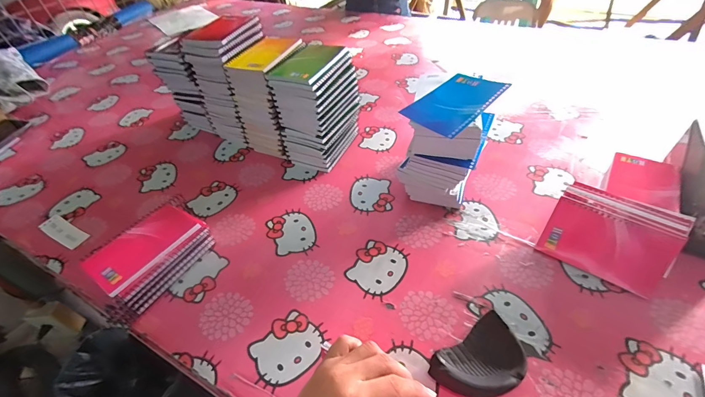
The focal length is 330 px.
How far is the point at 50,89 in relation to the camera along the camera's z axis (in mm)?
892

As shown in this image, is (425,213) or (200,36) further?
(200,36)

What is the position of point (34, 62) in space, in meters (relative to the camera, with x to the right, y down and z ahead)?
(-1.012, -0.432, 1.040)

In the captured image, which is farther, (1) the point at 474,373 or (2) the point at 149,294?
(2) the point at 149,294

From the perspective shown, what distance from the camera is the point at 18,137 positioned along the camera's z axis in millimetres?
748

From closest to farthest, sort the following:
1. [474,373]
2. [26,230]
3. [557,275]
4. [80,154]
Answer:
[474,373]
[557,275]
[26,230]
[80,154]

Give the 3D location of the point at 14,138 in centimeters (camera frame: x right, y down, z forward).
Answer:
(-77.1, -13.8, 74.7)

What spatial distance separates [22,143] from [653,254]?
46.38 inches

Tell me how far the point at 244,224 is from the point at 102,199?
0.967 ft

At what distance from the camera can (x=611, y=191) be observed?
44.8 cm

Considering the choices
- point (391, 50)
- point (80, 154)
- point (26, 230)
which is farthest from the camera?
point (391, 50)

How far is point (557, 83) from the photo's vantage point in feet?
2.614

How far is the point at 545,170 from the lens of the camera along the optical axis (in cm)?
56.2

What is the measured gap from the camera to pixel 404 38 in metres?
1.021

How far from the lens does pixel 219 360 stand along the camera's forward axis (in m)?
0.383

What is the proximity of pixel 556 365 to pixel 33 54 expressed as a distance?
61.41 inches

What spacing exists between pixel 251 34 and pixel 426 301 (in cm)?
55.8

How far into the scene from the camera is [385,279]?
44.1 cm

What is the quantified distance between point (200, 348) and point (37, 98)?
35.06 inches

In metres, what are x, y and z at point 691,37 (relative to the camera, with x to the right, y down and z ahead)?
(1.731, -0.820, 1.669)

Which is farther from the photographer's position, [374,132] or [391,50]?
[391,50]

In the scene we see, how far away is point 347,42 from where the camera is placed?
3.332ft

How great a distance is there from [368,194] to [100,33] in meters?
1.320
